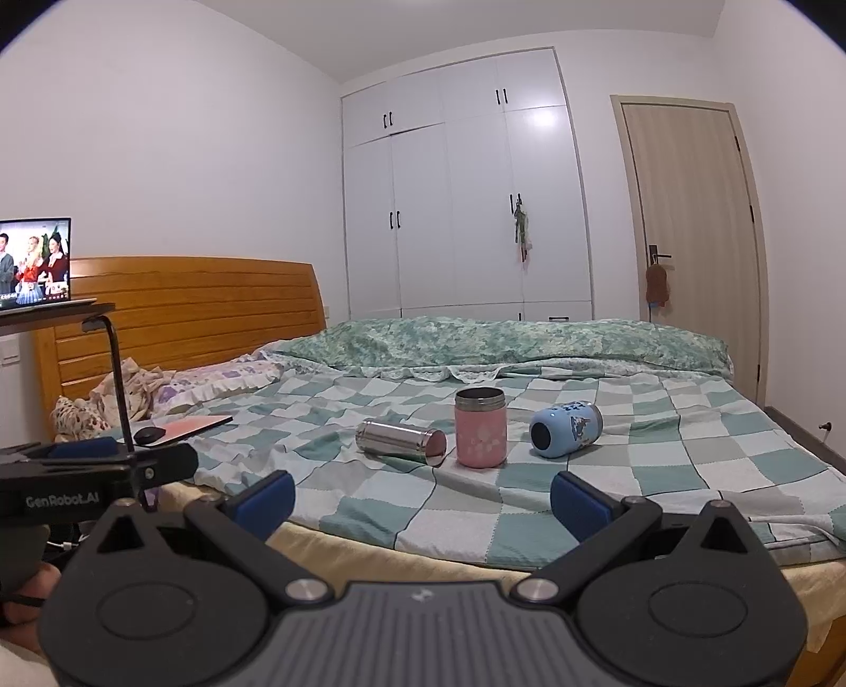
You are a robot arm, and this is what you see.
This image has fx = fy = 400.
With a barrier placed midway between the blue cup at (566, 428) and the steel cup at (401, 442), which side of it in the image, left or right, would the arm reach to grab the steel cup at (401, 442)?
Left
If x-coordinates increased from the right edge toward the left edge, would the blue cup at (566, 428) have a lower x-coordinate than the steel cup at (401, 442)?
Yes
